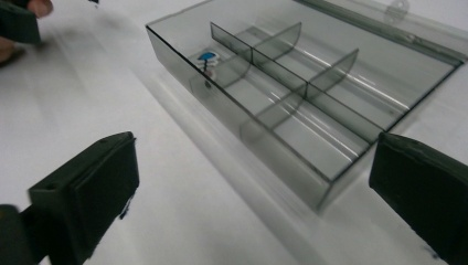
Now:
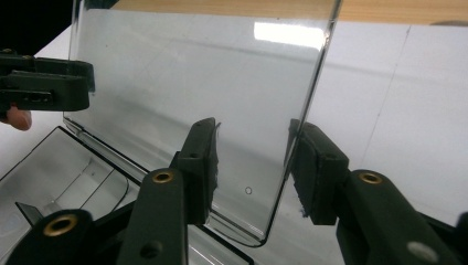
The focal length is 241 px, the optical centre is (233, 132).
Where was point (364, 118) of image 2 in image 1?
out of view
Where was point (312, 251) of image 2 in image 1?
[455, 110]
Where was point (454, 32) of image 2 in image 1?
out of view
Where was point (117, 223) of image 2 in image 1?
on the gripper
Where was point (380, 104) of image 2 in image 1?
out of view
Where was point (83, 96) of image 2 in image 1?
moved
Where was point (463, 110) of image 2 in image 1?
out of view
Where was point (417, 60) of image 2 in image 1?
out of view
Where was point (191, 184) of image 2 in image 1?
on the gripper
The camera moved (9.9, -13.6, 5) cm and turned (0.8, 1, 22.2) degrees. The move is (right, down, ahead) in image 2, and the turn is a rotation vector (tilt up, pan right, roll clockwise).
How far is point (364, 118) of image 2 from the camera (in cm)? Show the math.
Match in image 1: out of view, so can't triangulate
Estimated depth ≈ 16.2 cm
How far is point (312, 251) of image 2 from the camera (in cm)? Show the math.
Match in image 1: (455, 110)
Lens distortion: small
With the camera's turn undone = (455, 110) rotated by (-0.8, -1, -22.2) degrees = (423, 34)
Parallax in y = 34 − 251 = -217 px
Pixels from centre = 34 − 132 = -98 px
Depth = (focal length × move down − pixels from centre × move ahead) / parallax = (241 × (-13.6) − (-98) × 5) / (-217) = (-3277.6 − (-490)) / (-217) = -2787.6 / (-217) = 12.8 cm
